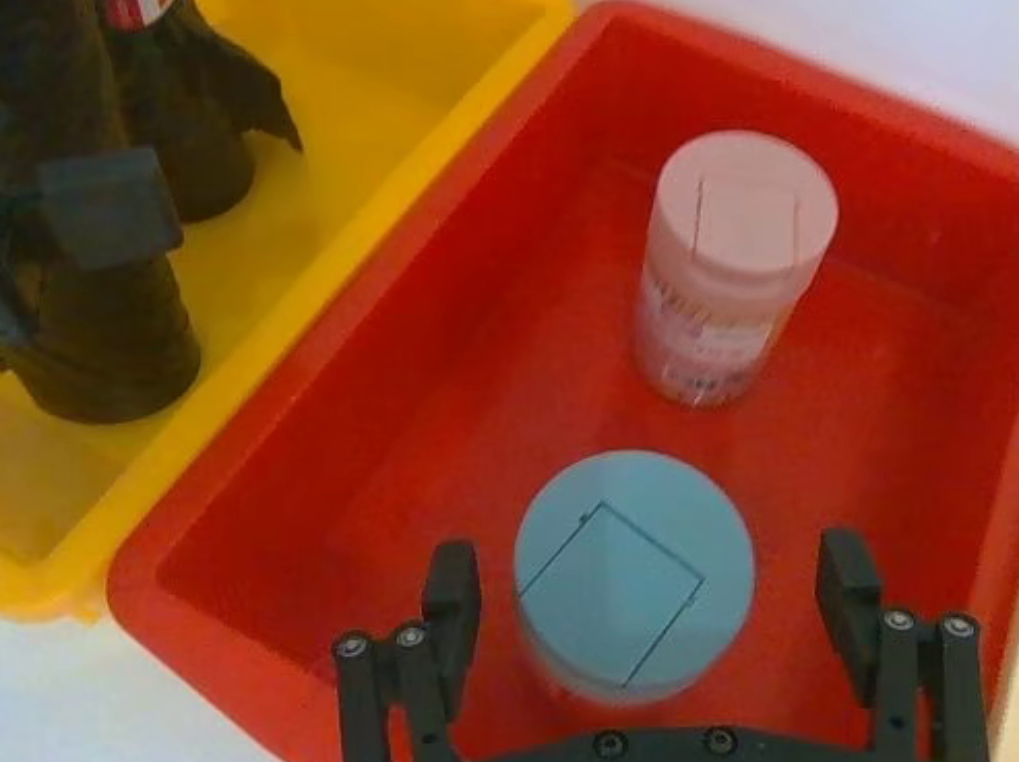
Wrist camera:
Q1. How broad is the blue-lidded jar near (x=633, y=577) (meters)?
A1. 0.050

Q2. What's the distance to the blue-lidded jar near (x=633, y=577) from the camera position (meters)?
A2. 0.165

